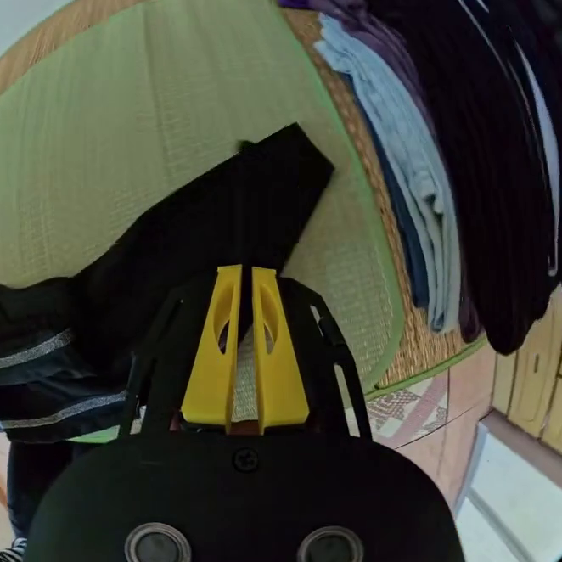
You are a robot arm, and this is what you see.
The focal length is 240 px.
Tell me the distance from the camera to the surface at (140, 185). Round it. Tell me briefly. Estimated at 9 inches.
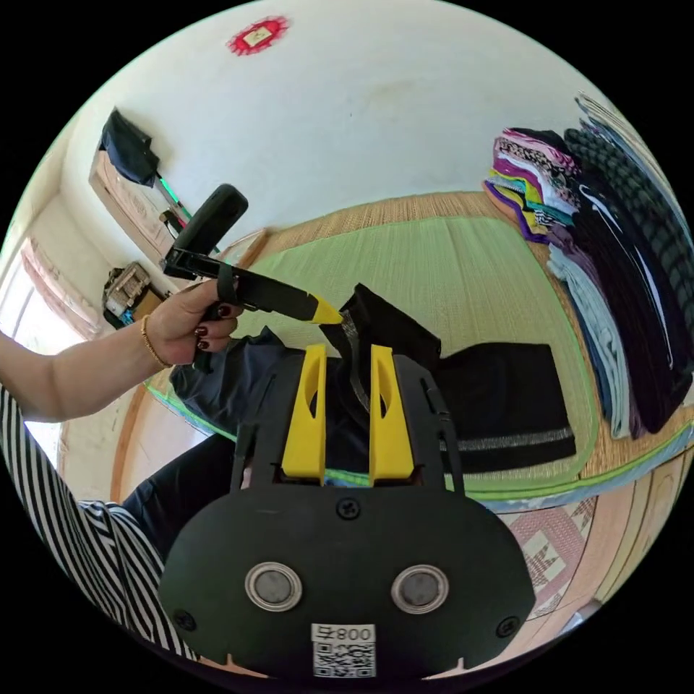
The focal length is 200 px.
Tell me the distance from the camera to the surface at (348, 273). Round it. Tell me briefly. Estimated at 21 inches.
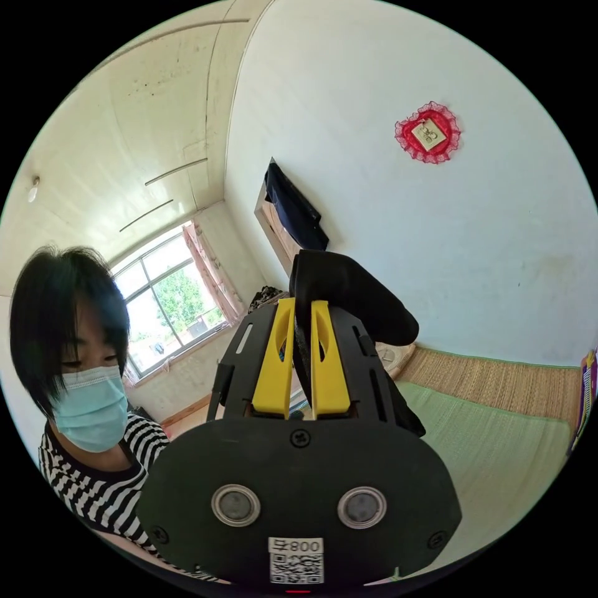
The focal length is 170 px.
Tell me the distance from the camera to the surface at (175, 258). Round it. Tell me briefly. Estimated at 142 inches.
